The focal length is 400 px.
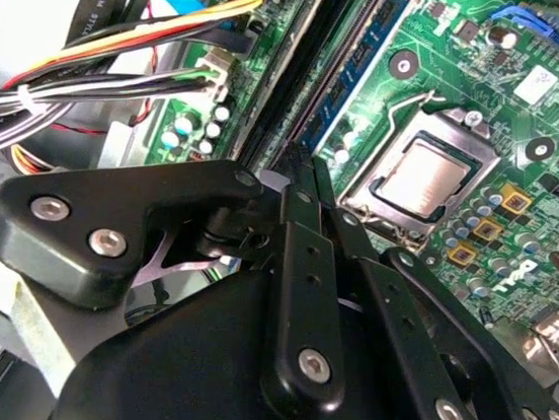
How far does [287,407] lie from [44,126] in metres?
0.13

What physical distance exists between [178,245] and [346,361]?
0.05 meters

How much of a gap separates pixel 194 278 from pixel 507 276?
0.18m

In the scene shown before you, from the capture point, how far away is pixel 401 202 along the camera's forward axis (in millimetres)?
192

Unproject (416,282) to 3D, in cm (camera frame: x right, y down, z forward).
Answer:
(3.9, 2.1, 11.6)

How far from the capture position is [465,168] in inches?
7.11

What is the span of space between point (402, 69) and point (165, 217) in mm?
118

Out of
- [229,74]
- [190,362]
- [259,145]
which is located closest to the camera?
[190,362]

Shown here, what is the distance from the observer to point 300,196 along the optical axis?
12.5 centimetres

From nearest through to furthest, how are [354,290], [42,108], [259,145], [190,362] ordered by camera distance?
[190,362] → [354,290] → [42,108] → [259,145]

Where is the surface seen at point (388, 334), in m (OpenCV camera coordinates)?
(0.022, 0.025, 0.083)

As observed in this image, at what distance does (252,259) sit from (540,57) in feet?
0.46

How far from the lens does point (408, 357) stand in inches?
3.08

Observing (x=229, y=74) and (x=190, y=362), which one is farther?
(x=229, y=74)

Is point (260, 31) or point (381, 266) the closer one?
point (381, 266)

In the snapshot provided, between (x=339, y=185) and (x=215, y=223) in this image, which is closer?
(x=215, y=223)

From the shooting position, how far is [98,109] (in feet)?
0.64

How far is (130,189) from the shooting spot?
89mm

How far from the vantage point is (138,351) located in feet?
0.20

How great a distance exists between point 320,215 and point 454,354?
0.05 m

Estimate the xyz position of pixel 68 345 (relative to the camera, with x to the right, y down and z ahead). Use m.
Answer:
(-0.035, 0.022, 0.065)

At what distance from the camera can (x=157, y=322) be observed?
0.225 feet

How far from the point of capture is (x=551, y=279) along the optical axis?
8.68 inches
